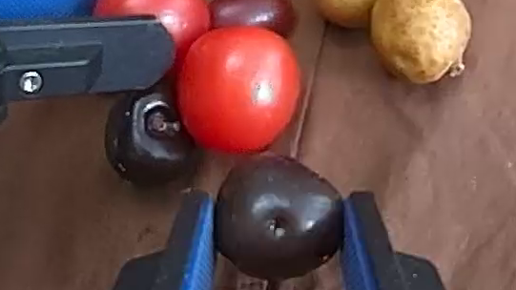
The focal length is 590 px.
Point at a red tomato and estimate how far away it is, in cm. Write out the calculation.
Pixel: (238, 77)
Endpoints: (177, 89), (299, 89)
Apparent span = 299 - 177 = 122 px
True span ~ 3.1 cm
Depth = focal length * true span / apparent span = 590 * 3.1 / 122 = 15.0 cm
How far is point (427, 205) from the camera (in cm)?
13.5
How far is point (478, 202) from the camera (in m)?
0.132
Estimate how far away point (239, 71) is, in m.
0.143
